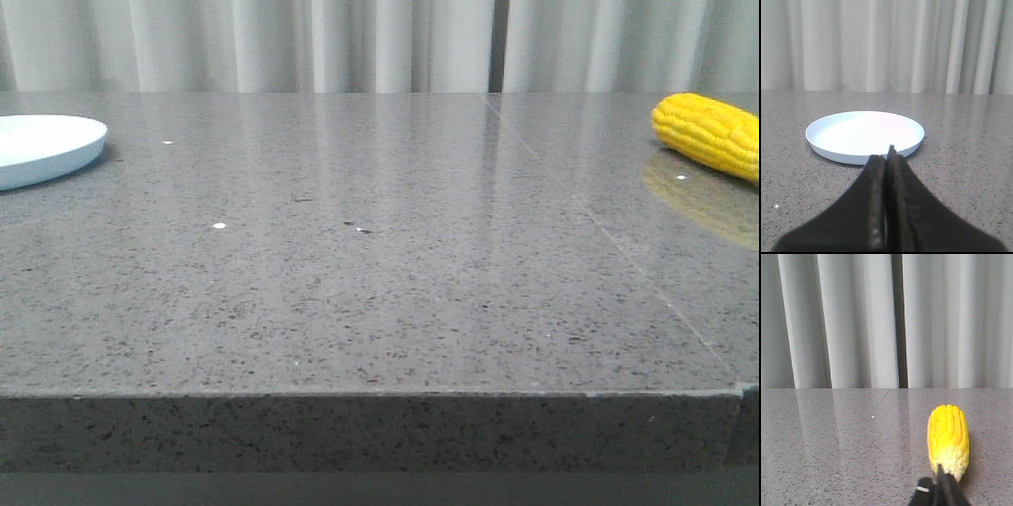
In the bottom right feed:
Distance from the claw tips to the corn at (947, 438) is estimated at 24.0 centimeters.
